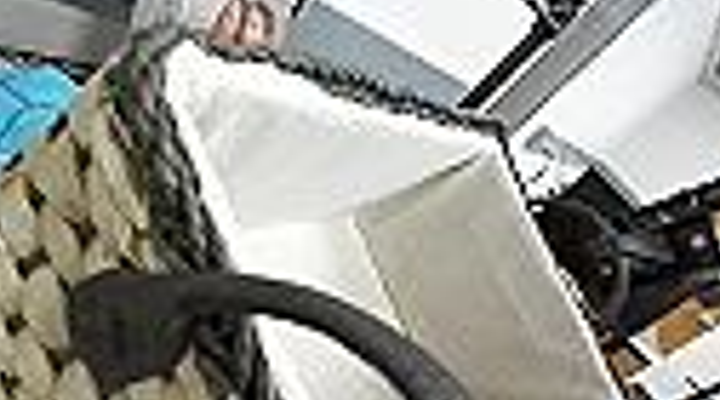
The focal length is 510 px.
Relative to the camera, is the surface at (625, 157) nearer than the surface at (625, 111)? No
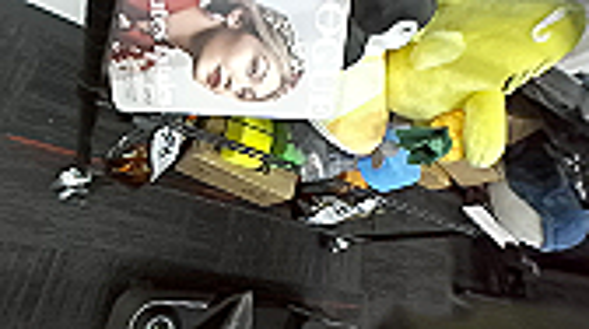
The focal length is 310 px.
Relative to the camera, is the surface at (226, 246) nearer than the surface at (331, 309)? Yes
